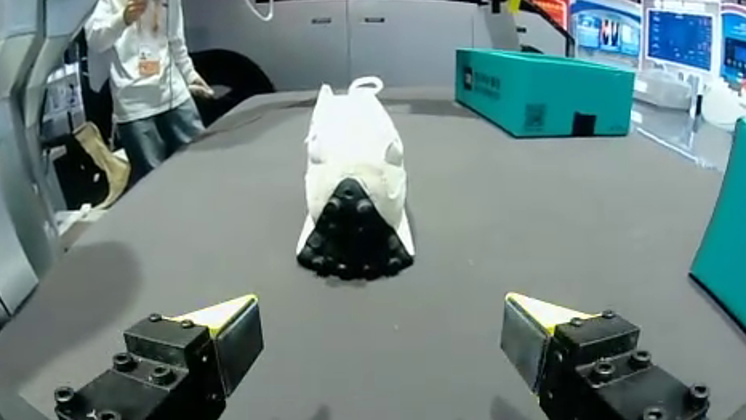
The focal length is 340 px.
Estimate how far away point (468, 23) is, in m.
2.581
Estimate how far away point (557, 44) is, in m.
2.725
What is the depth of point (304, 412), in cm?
14.1
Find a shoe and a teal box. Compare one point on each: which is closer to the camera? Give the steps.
Shoe: at (354, 236), depth: about 22.5 cm
Teal box: at (537, 95), depth: about 53.3 cm
Compare the depths: 22.5 < 53.3
Closer to the camera: shoe
